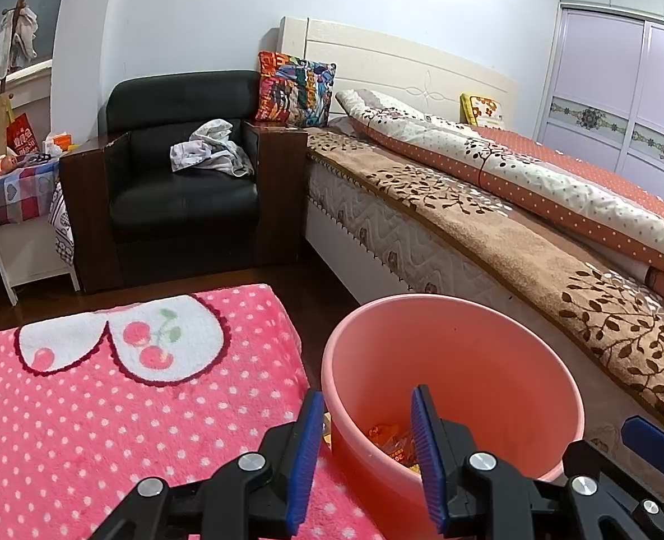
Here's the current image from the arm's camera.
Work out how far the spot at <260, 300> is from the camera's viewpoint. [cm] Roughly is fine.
34
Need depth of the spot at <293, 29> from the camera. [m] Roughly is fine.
1.44
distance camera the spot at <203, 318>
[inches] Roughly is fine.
12
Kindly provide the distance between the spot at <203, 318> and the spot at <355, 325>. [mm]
146
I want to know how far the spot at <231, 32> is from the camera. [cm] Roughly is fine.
143
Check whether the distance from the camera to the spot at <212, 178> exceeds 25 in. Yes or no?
Yes
